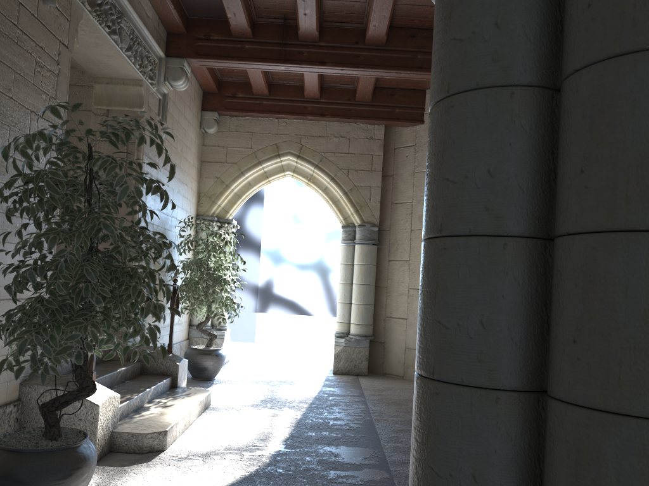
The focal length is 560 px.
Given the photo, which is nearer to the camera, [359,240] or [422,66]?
[422,66]

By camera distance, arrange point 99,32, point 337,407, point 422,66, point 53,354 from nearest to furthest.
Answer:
point 53,354
point 99,32
point 337,407
point 422,66

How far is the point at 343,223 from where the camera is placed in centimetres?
674

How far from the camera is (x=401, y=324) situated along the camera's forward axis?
21.3 ft

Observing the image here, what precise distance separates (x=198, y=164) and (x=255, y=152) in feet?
2.21

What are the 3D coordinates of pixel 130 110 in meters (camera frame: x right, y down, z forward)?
(-1.57, -1.28, 4.53)

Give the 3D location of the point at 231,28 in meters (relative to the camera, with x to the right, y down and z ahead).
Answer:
(-0.80, -2.07, 4.82)

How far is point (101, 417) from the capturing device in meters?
2.92

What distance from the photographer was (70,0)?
3.18 metres

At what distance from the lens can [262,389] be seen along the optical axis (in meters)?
5.23

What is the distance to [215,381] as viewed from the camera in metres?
5.52

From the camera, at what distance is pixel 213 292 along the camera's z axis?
17.4ft

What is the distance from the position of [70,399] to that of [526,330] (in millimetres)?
1883

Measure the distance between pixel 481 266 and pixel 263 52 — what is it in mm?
4614

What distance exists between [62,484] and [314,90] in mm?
5045

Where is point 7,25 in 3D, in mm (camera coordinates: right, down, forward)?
(-1462, -1124, 2588)

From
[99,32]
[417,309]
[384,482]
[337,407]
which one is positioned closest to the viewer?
[384,482]

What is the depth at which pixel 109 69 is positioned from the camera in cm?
428

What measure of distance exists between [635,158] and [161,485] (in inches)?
98.9

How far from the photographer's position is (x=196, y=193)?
6.47 meters

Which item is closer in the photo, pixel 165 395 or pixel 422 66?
pixel 165 395

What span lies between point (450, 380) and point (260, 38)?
15.5 feet

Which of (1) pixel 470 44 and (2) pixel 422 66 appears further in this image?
(2) pixel 422 66
